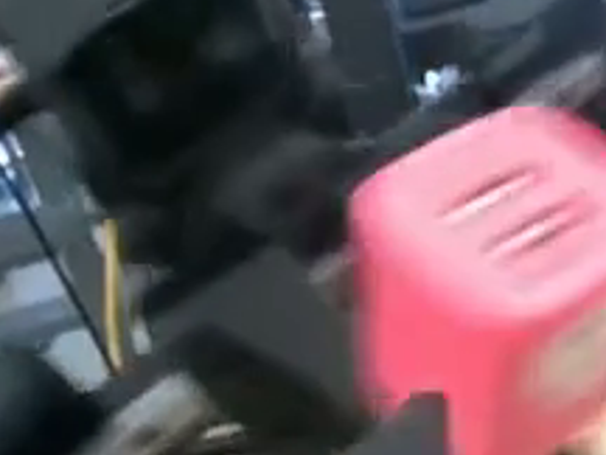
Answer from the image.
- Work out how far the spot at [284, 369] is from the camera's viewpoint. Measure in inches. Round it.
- 7 inches
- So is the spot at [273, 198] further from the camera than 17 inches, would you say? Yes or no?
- no
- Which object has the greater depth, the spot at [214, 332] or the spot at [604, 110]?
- the spot at [604, 110]
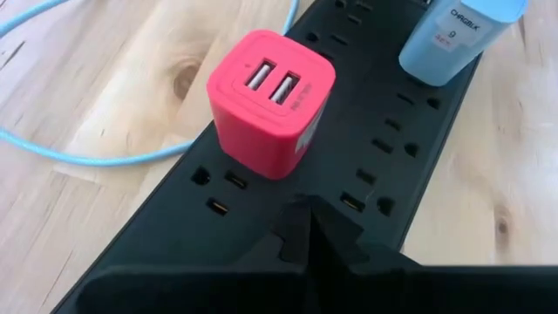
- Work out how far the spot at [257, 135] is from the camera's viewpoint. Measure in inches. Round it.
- 4 inches
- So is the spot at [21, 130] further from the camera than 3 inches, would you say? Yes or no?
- yes
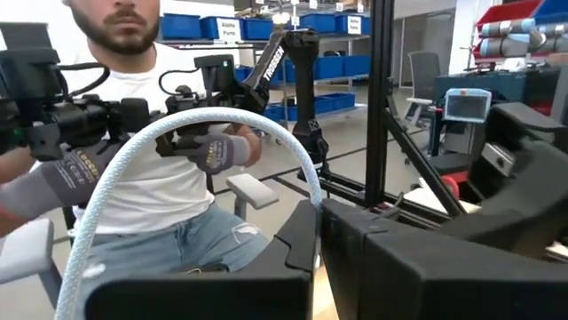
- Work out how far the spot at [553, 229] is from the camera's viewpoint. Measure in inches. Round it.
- 5 inches
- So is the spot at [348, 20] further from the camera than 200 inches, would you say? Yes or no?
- no
